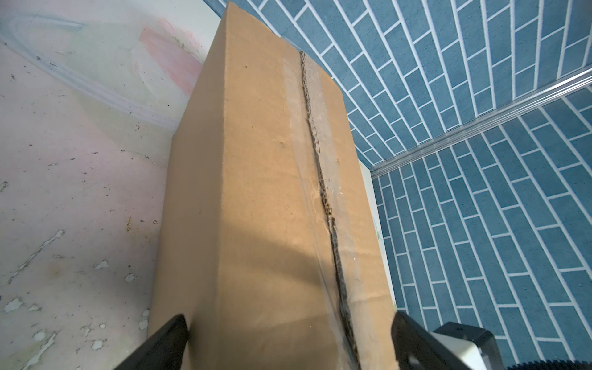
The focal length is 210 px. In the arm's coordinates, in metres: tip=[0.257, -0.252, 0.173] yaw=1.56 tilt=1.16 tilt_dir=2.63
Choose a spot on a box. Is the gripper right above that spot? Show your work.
Box: pixel (245, 265)
Where the gripper would land: (286, 323)
Gap right in the picture ~ -0.022 m
Gap up in the picture ~ 0.021 m
Picture right, in the arm's axes = (cos(yaw), sin(yaw)) = (cos(1.56), sin(1.56)) = (0.011, 1.000)
Picture up, in the arm's axes = (-sin(yaw), cos(yaw)) = (-1.000, 0.011)
Move = gap right * picture right + gap up * picture up = -0.022 * (0.011, 1.000) + 0.021 * (-1.000, 0.011) = (-0.021, -0.022) m
Goal = tip + move = (0.257, -0.252) + (-0.021, -0.022) = (0.236, -0.274) m
Length of the move = sqrt((-0.021)**2 + (-0.022)**2) = 0.030 m
Lined up (within 0.02 m)? 0.030 >= 0.02, so no
